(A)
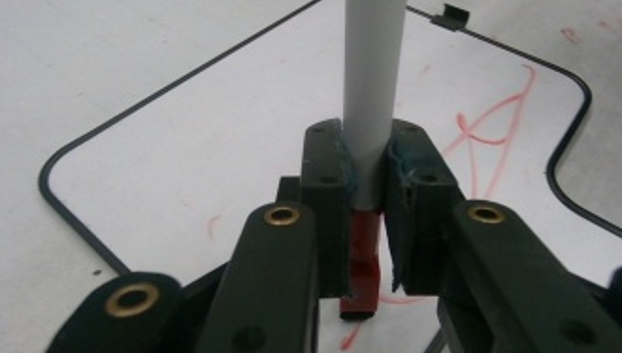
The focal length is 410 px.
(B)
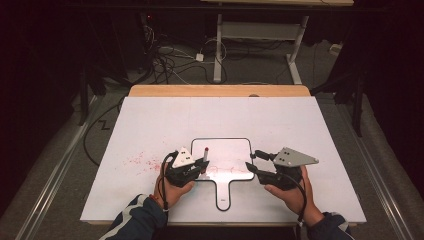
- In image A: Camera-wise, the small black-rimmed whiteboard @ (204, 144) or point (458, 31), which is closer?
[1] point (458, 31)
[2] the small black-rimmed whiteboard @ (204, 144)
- [2]
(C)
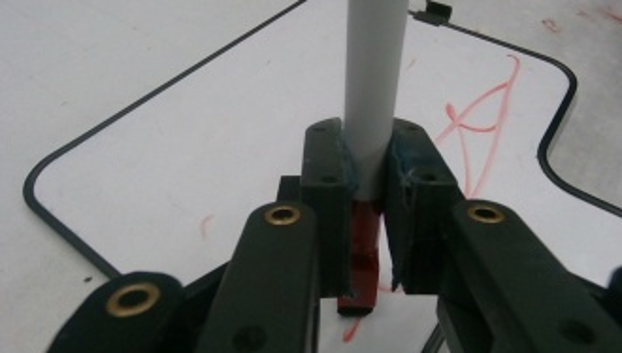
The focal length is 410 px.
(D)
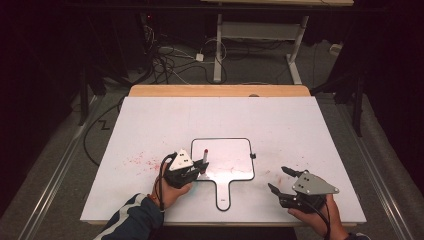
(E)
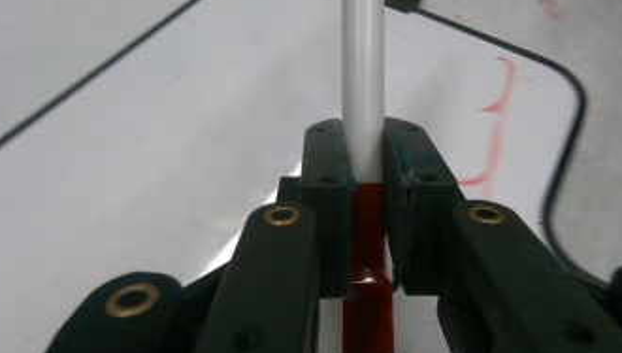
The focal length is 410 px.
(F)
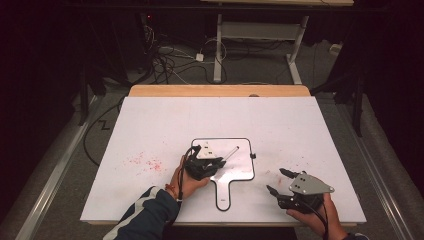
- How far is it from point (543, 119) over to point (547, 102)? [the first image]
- 0.013m
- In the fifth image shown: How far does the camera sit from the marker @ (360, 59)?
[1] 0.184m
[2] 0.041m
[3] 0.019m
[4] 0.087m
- [4]
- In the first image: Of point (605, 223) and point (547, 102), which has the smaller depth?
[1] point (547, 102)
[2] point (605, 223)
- [2]
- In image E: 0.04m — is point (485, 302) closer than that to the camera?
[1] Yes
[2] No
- [2]
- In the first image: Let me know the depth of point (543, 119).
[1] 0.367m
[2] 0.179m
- [2]
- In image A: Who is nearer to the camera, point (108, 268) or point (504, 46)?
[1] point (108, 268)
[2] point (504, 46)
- [1]
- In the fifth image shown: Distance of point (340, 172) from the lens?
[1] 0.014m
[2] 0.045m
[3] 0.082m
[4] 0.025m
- [3]
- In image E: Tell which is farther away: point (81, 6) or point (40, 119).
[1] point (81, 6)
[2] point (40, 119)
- [1]
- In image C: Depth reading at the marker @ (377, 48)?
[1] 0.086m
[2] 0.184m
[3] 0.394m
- [1]
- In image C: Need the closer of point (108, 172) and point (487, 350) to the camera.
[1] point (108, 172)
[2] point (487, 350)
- [2]
